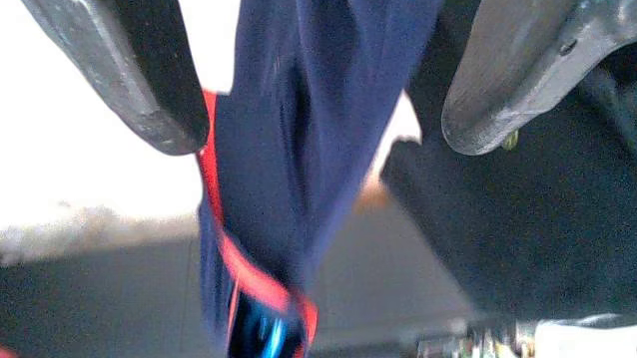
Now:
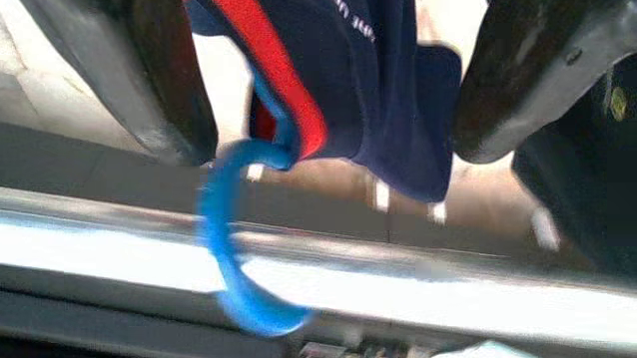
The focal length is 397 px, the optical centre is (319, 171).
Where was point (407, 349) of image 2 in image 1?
[512, 323]
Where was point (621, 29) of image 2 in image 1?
on the gripper
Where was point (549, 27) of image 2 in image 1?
on the gripper
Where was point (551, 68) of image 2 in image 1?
on the gripper
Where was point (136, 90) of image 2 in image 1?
on the gripper
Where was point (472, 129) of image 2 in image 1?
on the gripper
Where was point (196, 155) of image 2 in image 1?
on the gripper
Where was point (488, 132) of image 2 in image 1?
on the gripper
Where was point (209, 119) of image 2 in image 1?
on the gripper
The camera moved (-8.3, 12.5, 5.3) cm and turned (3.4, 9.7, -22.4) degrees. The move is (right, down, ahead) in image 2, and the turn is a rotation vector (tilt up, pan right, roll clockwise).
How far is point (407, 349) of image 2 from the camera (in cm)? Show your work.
Same point in image 1: (512, 323)
Lens distortion: small
With the camera's turn undone = (512, 323) rotated by (-3.4, -9.7, 22.4) degrees = (367, 390)
Parallax in y = 390 - 349 = 41 px
Pixels from centre = 390 - 171 = 219 px
Depth = (focal length · move down - pixels from centre · move ahead) / parallax = (397 · 12.5 - 219 · 5.3) / 41 = (4962.5 - 1160.7) / 41 = 3801.8 / 41 = 92.7 cm
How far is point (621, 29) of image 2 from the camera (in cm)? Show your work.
Same point in image 1: it moves with the camera, so can't triangulate
Depth ≈ 5.9 cm
